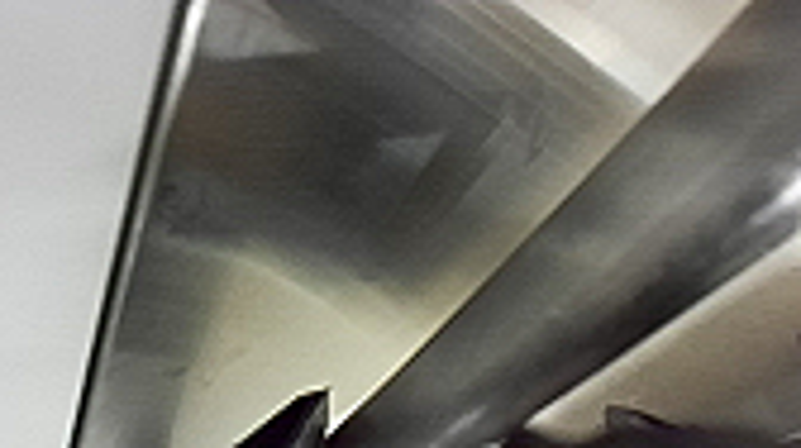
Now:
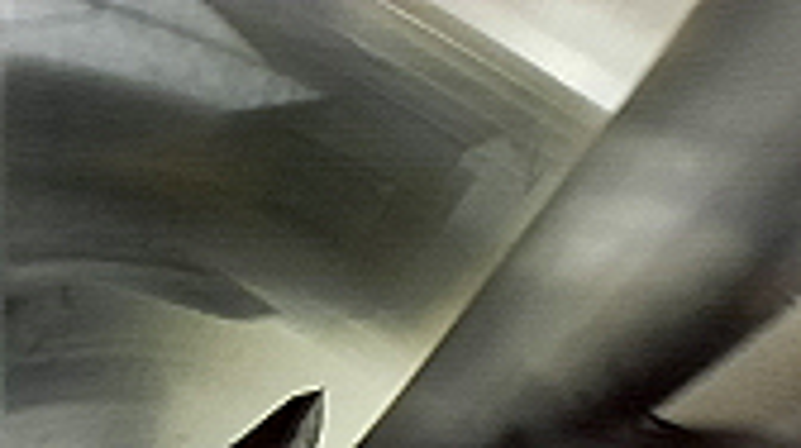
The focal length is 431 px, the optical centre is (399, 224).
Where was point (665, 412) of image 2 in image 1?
on the gripper
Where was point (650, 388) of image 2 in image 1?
on the gripper
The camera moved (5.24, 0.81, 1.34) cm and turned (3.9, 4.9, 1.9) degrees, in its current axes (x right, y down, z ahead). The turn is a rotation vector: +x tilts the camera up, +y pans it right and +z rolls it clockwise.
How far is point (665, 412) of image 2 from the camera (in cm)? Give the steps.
Same point in image 1: it moves with the camera, so can't triangulate
Depth by eye ≈ 10.8 cm
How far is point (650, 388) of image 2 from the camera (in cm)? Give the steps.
Same point in image 1: it moves with the camera, so can't triangulate
Depth by eye ≈ 10.1 cm
